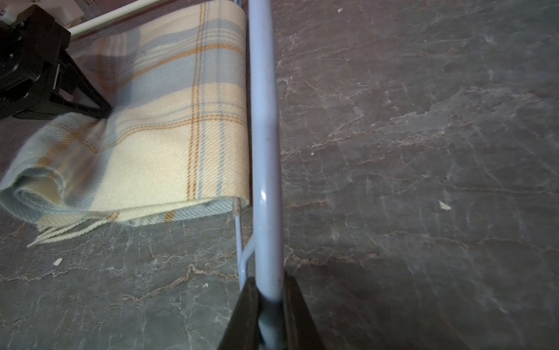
Question: which of point [202, 98] and point [186, 42] does the camera see from farther away
(A) point [202, 98] (B) point [186, 42]
Answer: B

Question: From the camera, how far is point [112, 177]?
(A) 7 inches (B) 14 inches
Answer: A

Question: Which lies at the greater depth: point [415, 271] or point [418, 45]?
(A) point [415, 271] (B) point [418, 45]
Answer: B

Question: what depth is point [459, 27] at
(A) 22 inches (B) 14 inches (C) 37 inches (D) 8 inches
Answer: D

Question: Q: distance between point [112, 177] and point [415, 271]?
(A) 10 inches (B) 3 inches (C) 5 inches
Answer: A

